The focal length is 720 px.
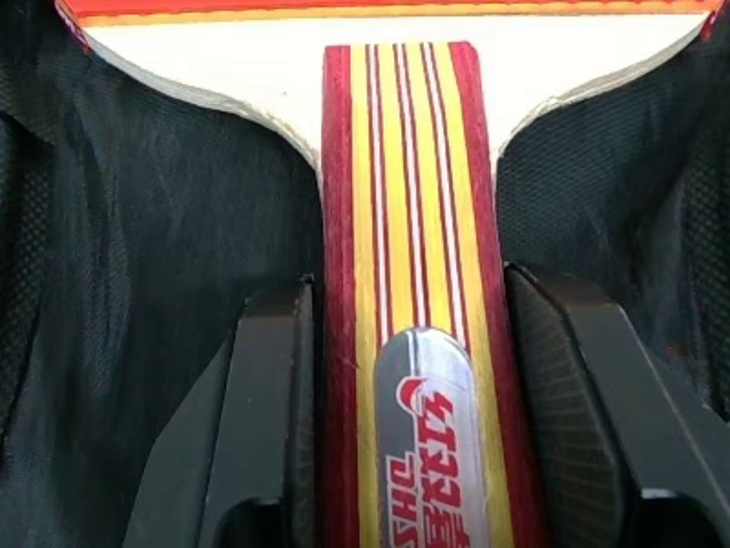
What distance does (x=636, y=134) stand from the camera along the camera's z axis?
128mm

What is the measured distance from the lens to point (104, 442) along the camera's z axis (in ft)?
0.328

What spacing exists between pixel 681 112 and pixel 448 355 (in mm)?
77

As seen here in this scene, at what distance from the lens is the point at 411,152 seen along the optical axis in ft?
0.325

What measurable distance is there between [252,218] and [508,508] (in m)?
0.061

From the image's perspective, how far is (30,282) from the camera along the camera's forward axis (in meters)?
0.108

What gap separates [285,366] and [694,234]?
7.9 centimetres

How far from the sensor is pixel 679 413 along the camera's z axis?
65 mm

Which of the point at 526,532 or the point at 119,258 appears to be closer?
the point at 526,532

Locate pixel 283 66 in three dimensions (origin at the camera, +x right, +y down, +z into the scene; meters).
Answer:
(-0.013, -0.033, 0.112)

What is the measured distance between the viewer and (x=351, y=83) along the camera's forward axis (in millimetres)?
106

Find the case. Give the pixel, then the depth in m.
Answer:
(187, 214), 0.116 m

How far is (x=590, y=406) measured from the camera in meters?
0.067

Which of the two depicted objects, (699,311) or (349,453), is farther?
(699,311)

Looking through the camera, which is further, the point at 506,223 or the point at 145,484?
the point at 506,223

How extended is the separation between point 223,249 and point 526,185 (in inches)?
2.03

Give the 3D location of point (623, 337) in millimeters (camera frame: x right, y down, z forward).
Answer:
(26, 6, 73)

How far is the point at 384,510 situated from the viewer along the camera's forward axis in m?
0.079
